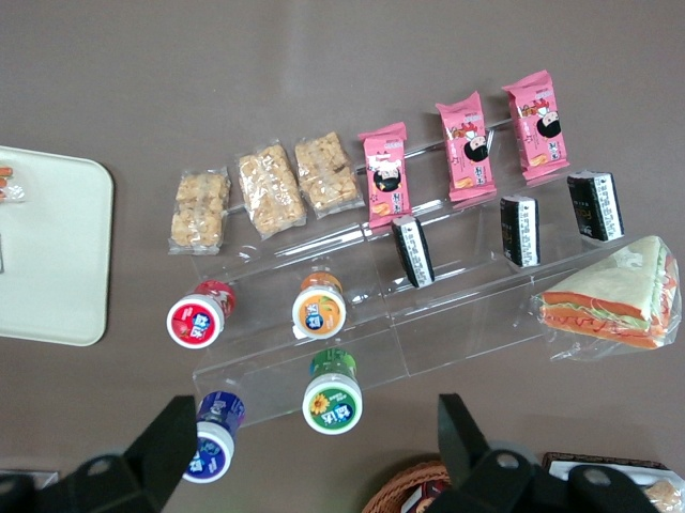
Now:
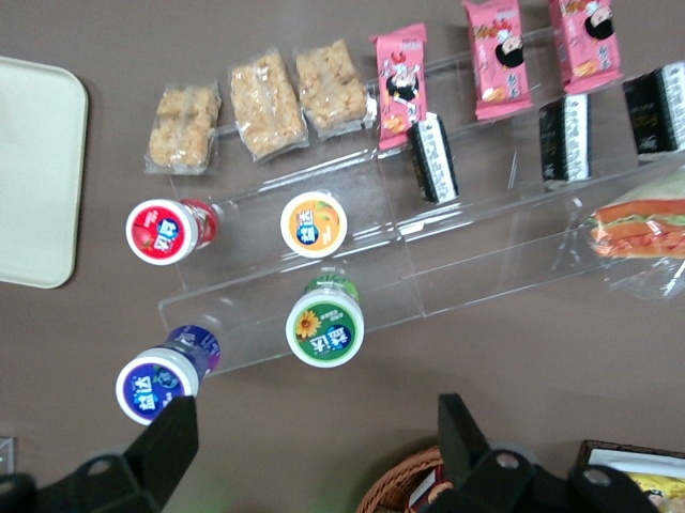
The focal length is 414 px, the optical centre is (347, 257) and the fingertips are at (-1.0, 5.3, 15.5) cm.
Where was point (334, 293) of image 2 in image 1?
[339, 379]
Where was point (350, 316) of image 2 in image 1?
[351, 397]
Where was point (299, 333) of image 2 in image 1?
[313, 411]
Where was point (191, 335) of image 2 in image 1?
[222, 402]
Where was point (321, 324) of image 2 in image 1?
[330, 403]
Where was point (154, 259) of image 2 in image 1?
[190, 344]
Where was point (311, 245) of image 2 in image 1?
[318, 329]
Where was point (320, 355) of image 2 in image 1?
[329, 426]
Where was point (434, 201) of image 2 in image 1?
[414, 285]
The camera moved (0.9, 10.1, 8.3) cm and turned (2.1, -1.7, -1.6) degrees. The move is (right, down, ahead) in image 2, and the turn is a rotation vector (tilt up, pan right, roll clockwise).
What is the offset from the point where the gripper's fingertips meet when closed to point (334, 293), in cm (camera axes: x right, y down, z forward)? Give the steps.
In image 1: (339, 379)
Lens distortion: small
Corrected for the turn = (339, 379) rotated by (-2.1, 1.7, 1.6) degrees = (348, 396)
Disparity in y = 396 - 293 = 103 px
Pixels from centre = 396 - 257 = 139 px
Depth = (focal length * move down - pixels from centre * move ahead) / disparity = (414 * 10.1 - 139 * 8.3) / 103 = (4181.4 - 1153.7) / 103 = 3027.7 / 103 = 29.4 cm
Right of the camera = (x - centre x) * depth / focal length = (334 - 347) * 29.4 / 414 = -0.9 cm
Down from the camera = (y - centre y) * depth / focal length = (293 - 257) * 29.4 / 414 = 2.6 cm
Offset = (right, down, depth) - fingertips = (-0.9, 2.6, 29.4) - (-1.0, 5.3, 15.5) = (0.1, -2.7, 13.9) cm
Between the fingers? no
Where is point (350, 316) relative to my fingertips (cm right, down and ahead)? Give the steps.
In image 1: (351, 397)
Lens distortion: small
Corrected for the turn = (351, 397) rotated by (-2.1, 1.7, 1.6) degrees = (359, 414)
Disparity in y = 414 - 316 = 98 px
Pixels from centre = 414 - 257 = 157 px
Depth = (focal length * move down - pixels from centre * move ahead) / disparity = (414 * 10.1 - 157 * 8.3) / 98 = (4181.4 - 1303.1) / 98 = 2878.3 / 98 = 29.4 cm
Right of the camera = (x - centre x) * depth / focal length = (350 - 347) * 29.4 / 414 = 0.2 cm
Down from the camera = (y - centre y) * depth / focal length = (316 - 257) * 29.4 / 414 = 4.2 cm
Offset = (right, down, depth) - fingertips = (0.2, 4.2, 29.4) - (-1.0, 5.3, 15.5) = (1.2, -1.1, 13.9) cm
Between the fingers? no
